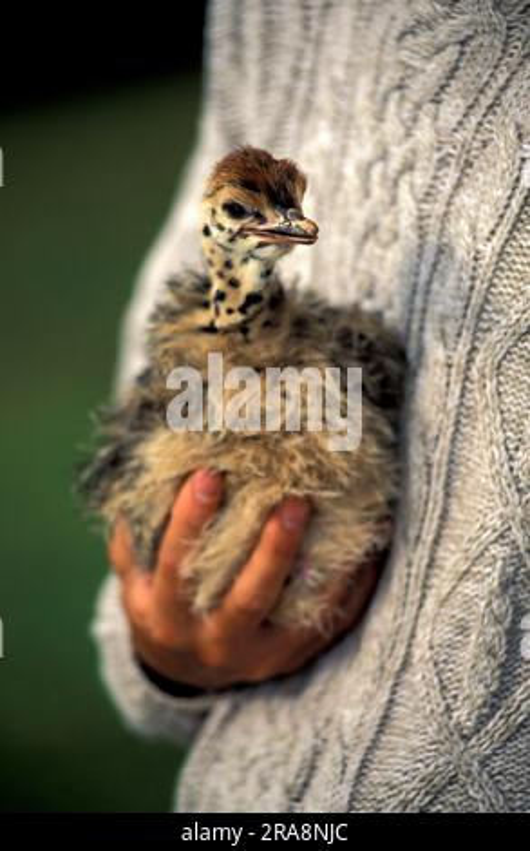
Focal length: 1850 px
What's the range from the camera to the baby bird at (254, 451)?
(A) 925 millimeters (B) 603 millimeters
A
What's the overall length of the baby bird at (254, 451)?
(A) 27 millimeters (B) 116 millimeters (C) 240 millimeters (D) 56 millimeters
C
I'm about to grab the baby bird at (254, 451). How wide is it?
(A) 64 millimeters (B) 41 millimeters (C) 150 millimeters (D) 98 millimeters
C
